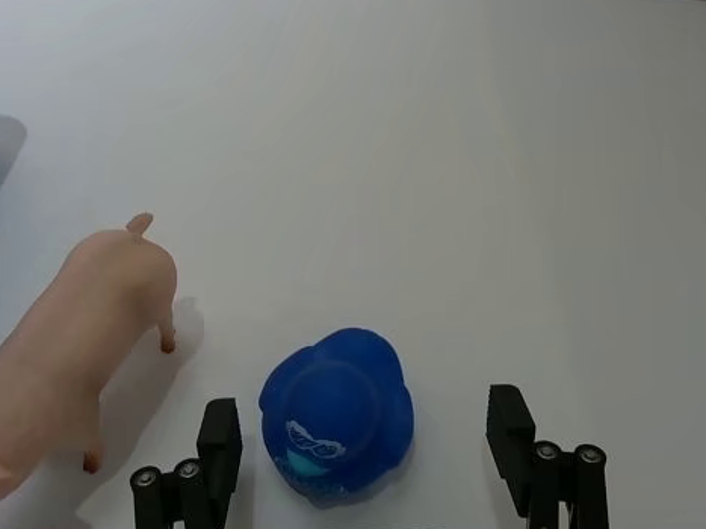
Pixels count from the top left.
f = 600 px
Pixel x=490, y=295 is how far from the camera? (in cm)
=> 24.0
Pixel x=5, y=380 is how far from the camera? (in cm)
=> 14.5
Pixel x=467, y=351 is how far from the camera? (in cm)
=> 22.3
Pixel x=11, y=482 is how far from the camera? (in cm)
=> 14.3
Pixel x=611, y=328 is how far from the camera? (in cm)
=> 23.6
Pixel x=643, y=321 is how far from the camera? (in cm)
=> 24.0
